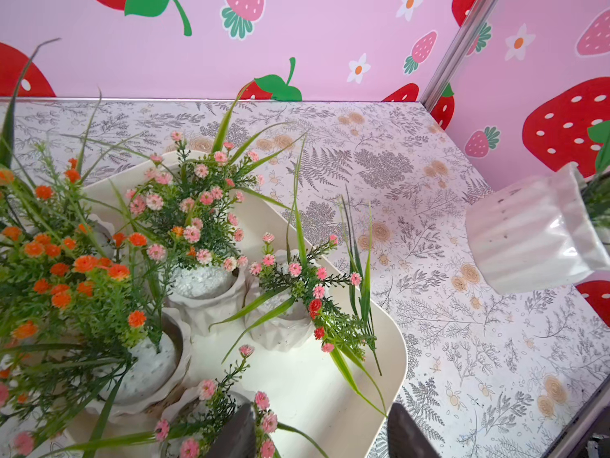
Say whether the potted gypsophila at (546, 230) is left of the gripper. (Y/N)
=> N.
To have my jaws aim straight at the potted gypsophila at (546, 230), which way in my camera view: up or down?
=> up
How far forward is the potted gypsophila at (546, 230), measured from the fingertips along where the gripper points? I need it in centimeters. Round it. Just the number.
=> 13
